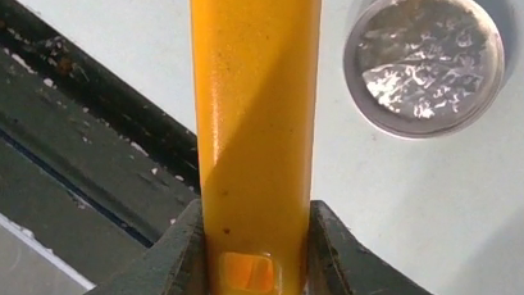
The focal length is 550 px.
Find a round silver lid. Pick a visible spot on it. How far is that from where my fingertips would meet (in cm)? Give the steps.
Where the fingertips would meet: pixel (258, 210), depth ≈ 14.9 cm
Round silver lid: pixel (424, 59), depth ≈ 31.4 cm
Forward = object depth - fingertip depth = 31.4 - 14.9 = 16.5 cm
Right of the fingertips ≈ 9.4 cm
Down from the fingertips ≈ -6.6 cm
Straight-line distance = √(forward² + right² + down²) = √(16.5² + 9.4² + (-6.6)²) = 20.1 cm
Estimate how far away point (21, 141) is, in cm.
40.1
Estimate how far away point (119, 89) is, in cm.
38.6
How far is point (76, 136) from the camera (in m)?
0.388
